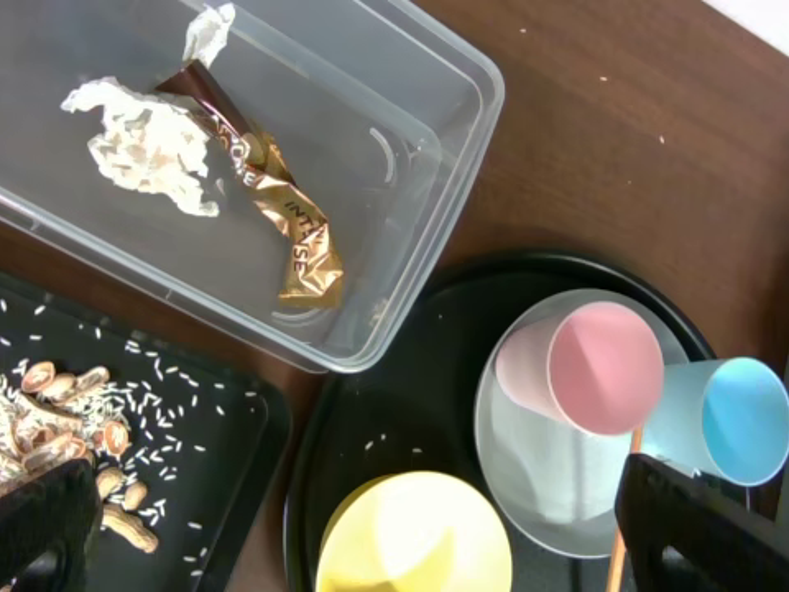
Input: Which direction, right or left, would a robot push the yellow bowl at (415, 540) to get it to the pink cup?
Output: right
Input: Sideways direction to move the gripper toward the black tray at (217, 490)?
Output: left
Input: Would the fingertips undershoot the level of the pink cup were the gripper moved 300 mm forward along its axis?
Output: no
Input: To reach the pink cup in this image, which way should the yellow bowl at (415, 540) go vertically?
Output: up
